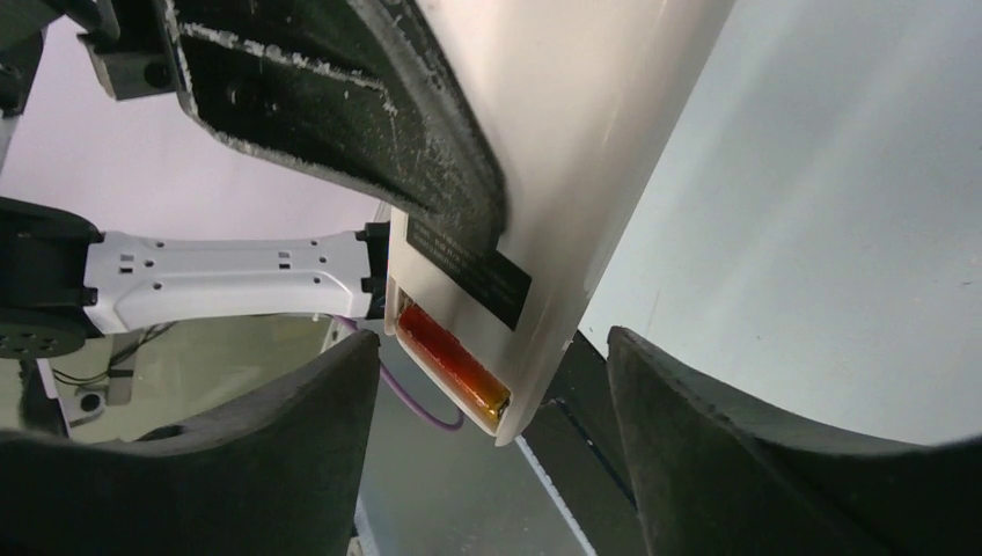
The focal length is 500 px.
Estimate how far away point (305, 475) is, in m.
0.09
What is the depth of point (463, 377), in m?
0.14
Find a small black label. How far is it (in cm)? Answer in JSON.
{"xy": [489, 277], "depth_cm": 10.4}
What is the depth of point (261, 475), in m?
0.07
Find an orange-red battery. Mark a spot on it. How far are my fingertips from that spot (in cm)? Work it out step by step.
Where the fingertips would meet: at (493, 337), depth: about 14.9 cm
Orange-red battery: at (434, 344), depth: about 14.3 cm
Forward = object depth - fingertip depth = 14.3 - 14.9 = -0.6 cm
Right of the fingertips: about -1.7 cm
Down from the fingertips: about 0.1 cm
Straight-line distance = sqrt(forward^2 + right^2 + down^2) = sqrt((-0.6)^2 + (-1.7)^2 + 0.1^2) = 1.8 cm
